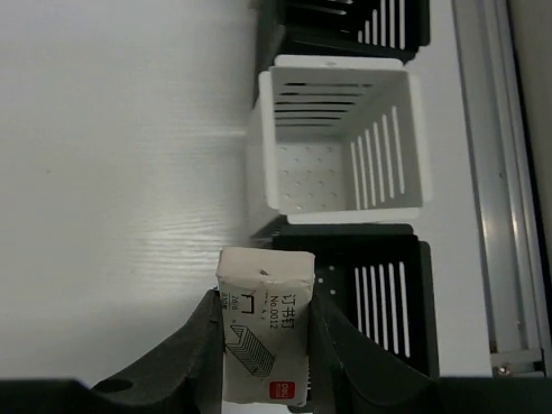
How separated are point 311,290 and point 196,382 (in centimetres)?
5.9

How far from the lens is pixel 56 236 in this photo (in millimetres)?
284

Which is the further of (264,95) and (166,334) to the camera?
(166,334)

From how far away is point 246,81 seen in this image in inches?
12.98

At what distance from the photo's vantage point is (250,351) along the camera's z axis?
0.444ft

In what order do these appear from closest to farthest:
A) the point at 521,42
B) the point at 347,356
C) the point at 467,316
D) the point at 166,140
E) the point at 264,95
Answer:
the point at 347,356, the point at 264,95, the point at 166,140, the point at 467,316, the point at 521,42

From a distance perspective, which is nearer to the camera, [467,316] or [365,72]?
[365,72]

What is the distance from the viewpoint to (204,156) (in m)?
0.31

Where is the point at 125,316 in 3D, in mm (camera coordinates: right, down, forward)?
(-99, 72, 284)

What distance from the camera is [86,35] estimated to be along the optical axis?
311mm

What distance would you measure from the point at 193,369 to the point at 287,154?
0.25m

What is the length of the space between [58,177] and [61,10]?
11.8 centimetres

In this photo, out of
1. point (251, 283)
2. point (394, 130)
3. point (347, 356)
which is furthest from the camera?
point (394, 130)

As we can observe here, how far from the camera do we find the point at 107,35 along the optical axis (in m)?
0.31

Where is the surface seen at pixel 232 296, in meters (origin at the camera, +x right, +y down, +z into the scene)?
(-0.013, 0.027, 0.129)

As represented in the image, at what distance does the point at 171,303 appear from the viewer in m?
0.29

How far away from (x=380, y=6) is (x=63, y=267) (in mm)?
266

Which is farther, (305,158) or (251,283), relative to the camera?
(305,158)

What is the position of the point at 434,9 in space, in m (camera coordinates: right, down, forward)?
(0.132, -0.164, 0.375)

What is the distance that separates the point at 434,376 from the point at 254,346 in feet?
0.39

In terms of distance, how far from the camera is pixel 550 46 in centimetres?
39.8

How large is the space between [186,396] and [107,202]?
251mm

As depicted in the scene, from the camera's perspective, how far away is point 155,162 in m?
0.31
